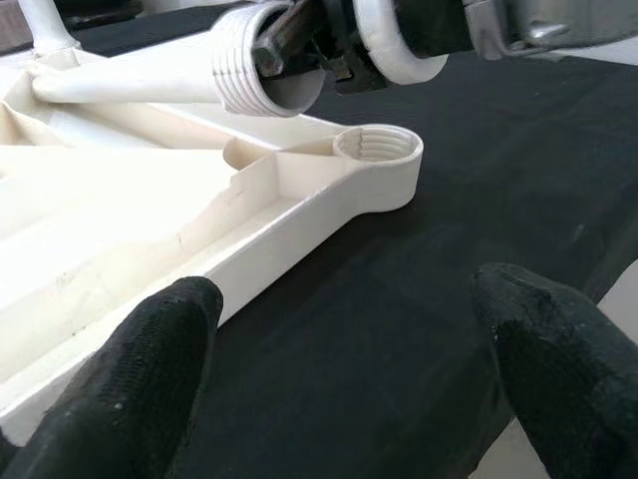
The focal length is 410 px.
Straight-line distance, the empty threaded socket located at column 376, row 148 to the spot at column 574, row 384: 25.8 cm.
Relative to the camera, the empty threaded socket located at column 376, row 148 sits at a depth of 30.6 cm.
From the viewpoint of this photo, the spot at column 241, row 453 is 17.6 cm away.
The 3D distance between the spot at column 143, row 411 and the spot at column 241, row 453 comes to 13.4 cm.
